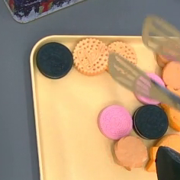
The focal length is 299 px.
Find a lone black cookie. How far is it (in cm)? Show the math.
Location: (54, 59)
Edge pixels: (35, 60), (72, 60)
Apparent span = 72 - 35 = 37 px
Physical span: about 4.6 cm
Depth = focal length * physical span / apparent span = 299 * 4.6 / 37 = 37.2 cm
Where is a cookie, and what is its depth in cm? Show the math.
Location: (115, 121)
Edge pixels: (108, 106), (121, 136)
Apparent span = sqrt((121 - 108)^2 + (136 - 106)^2) = 33 px
Physical span: about 4.2 cm
Depth = focal length * physical span / apparent span = 299 * 4.2 / 33 = 38.1 cm
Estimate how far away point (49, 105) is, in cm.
36.4
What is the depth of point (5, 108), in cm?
35.3
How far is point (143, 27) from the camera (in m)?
0.416
